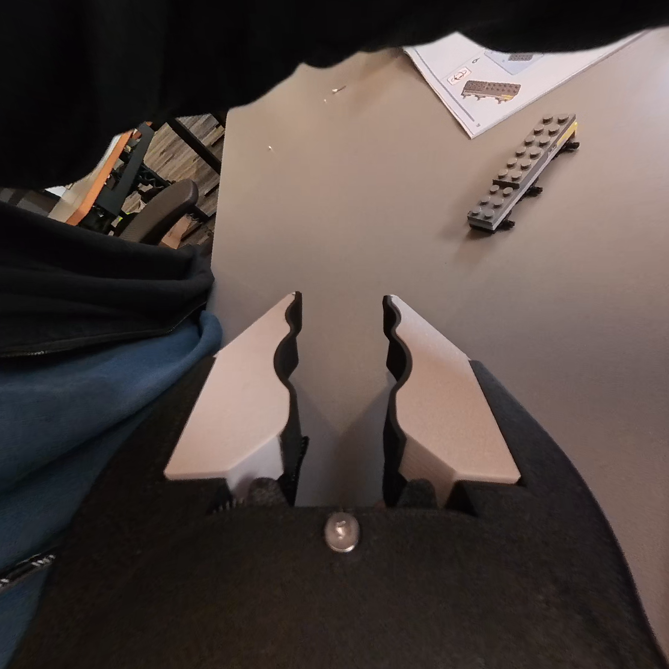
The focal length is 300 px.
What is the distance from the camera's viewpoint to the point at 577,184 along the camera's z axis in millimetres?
153

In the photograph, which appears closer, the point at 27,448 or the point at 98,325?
the point at 27,448

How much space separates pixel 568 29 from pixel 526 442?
8.8cm

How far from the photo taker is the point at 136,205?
283.8 centimetres

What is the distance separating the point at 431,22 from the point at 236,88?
5.2 centimetres

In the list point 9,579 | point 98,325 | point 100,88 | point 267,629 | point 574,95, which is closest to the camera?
point 267,629

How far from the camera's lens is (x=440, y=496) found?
6.7 cm

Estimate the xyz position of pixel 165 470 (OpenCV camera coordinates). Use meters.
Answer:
(-0.035, 0.028, 0.065)

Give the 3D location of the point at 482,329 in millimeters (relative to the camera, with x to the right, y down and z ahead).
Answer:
(75, -2, 150)

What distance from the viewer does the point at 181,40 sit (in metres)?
0.068

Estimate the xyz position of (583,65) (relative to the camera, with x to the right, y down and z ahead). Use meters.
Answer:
(0.158, -0.170, 0.180)

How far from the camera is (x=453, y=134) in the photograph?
8.65 inches

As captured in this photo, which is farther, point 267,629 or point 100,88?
point 100,88

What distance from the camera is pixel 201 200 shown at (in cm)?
283.2

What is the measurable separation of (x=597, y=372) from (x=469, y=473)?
0.312 feet

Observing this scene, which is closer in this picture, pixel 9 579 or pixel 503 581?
pixel 503 581

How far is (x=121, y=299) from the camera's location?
233 mm

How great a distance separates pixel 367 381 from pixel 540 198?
14.1 cm

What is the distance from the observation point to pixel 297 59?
0.081 meters

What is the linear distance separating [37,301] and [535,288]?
11.28 inches

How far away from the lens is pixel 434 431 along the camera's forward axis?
7.2 cm

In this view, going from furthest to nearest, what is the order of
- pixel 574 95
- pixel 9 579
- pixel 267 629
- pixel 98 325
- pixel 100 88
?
pixel 98 325
pixel 574 95
pixel 9 579
pixel 100 88
pixel 267 629

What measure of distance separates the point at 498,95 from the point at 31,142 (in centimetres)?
26.9
